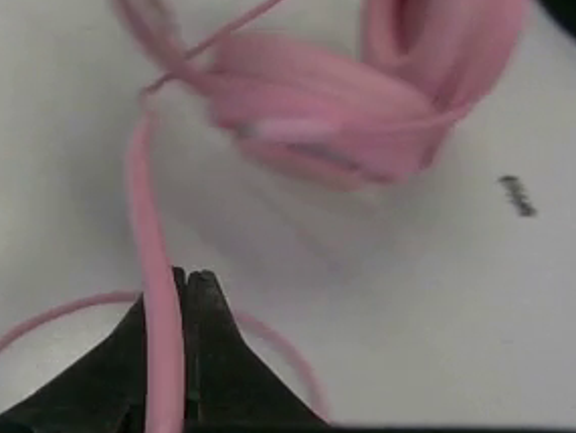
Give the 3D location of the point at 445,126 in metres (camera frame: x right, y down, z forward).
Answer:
(0.066, -0.038, 0.342)

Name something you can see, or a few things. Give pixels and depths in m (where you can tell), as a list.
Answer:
- cable (142, 203)
- headphones (401, 51): 0.366 m

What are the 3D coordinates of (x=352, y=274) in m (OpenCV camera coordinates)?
(0.035, 0.031, 0.445)

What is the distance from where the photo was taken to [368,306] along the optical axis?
1.447ft

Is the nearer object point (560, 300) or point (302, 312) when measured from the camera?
point (302, 312)

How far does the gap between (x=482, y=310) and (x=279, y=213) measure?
12.5 cm

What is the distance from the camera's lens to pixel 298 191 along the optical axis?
457 millimetres

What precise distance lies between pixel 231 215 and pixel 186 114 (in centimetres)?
6.7

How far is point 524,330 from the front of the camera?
1.498 feet

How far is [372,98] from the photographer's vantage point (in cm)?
32.4

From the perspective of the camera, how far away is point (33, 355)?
1.277 ft

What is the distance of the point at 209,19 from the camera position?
0.486m

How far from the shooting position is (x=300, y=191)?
45.7 cm

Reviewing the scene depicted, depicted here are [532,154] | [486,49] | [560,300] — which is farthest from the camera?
[532,154]

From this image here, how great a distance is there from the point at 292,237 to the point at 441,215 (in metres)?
0.092

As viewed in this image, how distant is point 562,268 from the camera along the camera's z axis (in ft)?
1.566

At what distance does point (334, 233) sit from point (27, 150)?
177 millimetres

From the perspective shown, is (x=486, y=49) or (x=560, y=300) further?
(x=560, y=300)
